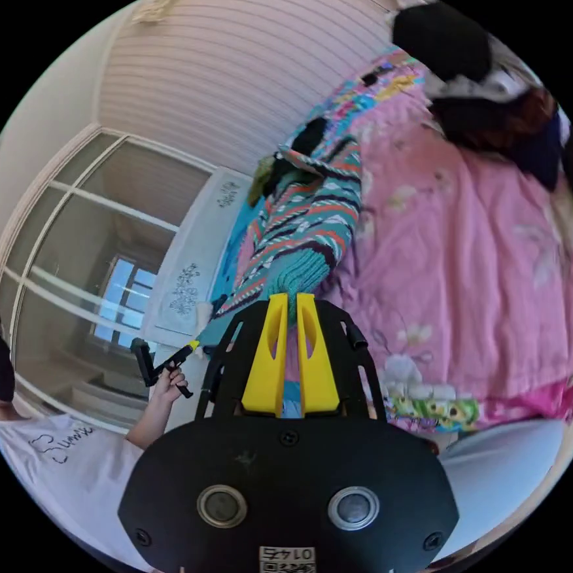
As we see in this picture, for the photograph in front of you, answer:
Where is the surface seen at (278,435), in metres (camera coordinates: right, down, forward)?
(-0.002, 0.043, 0.043)

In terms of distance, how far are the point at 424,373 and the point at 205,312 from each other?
3.241ft

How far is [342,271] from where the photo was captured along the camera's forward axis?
34.5 cm

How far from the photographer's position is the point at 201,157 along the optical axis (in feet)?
5.700

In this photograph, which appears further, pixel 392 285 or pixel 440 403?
pixel 392 285

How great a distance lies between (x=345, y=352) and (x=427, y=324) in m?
0.190

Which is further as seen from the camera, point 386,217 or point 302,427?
point 386,217

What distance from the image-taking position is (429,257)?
0.208 meters

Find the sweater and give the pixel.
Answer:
(302, 235)

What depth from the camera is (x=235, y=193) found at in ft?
5.824

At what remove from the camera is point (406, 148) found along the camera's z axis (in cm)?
28.3

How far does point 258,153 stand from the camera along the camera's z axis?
1658mm

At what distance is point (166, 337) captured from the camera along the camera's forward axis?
1173mm

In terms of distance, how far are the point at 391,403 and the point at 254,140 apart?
2177 millimetres

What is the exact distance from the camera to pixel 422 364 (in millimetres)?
177

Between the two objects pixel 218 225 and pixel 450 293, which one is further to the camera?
pixel 218 225

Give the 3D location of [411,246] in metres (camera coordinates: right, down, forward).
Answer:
(0.189, -0.062, 0.236)

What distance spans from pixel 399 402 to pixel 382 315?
128 mm
